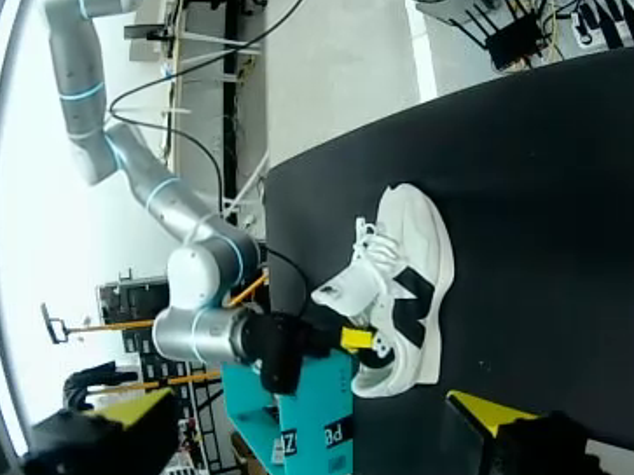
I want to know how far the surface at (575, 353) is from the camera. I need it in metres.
~0.304m
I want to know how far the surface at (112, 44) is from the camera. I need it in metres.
~2.916m
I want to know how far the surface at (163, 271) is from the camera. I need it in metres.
~3.134m
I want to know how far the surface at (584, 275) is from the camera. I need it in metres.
~0.301m
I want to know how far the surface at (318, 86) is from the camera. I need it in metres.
~2.157m
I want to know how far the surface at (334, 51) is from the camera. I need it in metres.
~1.977m
